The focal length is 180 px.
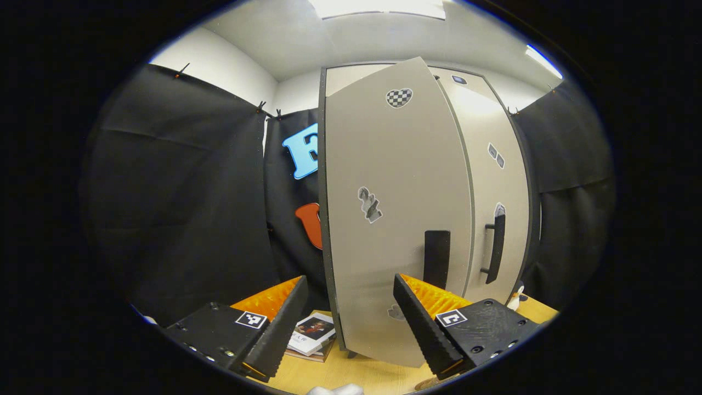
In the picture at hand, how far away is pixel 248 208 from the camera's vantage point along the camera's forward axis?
31.13 inches

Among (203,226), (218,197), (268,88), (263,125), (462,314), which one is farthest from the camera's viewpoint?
(268,88)

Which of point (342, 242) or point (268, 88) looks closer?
point (342, 242)

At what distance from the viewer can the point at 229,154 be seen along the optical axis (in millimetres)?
686

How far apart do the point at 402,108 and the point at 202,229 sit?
0.814 metres

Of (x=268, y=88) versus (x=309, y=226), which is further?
(x=268, y=88)

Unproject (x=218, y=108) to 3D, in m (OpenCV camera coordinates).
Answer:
(-0.642, -0.503, 0.552)

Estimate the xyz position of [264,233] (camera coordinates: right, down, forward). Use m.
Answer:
(-0.476, 0.212, 0.870)

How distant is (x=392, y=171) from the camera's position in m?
0.262

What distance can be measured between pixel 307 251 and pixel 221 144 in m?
0.800

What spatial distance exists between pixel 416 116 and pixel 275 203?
2.975ft

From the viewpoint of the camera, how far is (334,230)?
13.11 inches

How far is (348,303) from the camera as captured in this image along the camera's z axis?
31.0 centimetres

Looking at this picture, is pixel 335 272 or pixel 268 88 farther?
pixel 268 88

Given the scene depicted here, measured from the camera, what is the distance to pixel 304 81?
1390 mm

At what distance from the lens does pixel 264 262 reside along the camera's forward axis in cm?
82.4

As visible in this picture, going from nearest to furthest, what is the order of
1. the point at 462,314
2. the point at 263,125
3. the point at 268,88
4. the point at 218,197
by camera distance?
the point at 462,314 < the point at 218,197 < the point at 263,125 < the point at 268,88

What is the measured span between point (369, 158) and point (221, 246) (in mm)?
749

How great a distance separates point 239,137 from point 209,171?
290mm

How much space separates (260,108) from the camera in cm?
86.1

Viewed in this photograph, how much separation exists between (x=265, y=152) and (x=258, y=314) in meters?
1.084

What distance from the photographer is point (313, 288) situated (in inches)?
36.87

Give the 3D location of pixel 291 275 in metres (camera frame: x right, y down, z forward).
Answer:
(-0.359, 0.524, 0.940)
